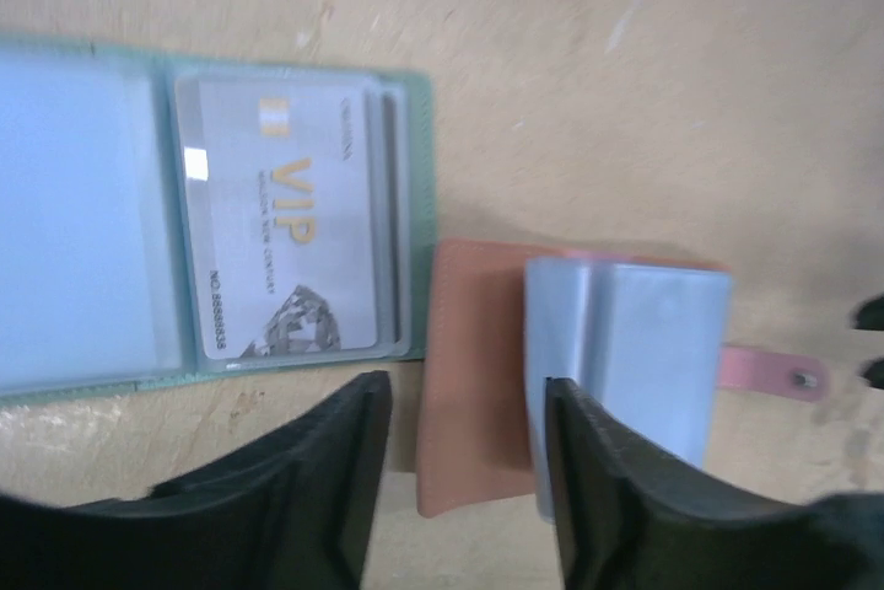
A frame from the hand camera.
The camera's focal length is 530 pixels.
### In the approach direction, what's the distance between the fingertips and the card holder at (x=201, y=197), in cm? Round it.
5 centimeters

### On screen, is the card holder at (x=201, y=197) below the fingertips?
no

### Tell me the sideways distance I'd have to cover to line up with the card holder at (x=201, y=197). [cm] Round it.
left 8 centimeters

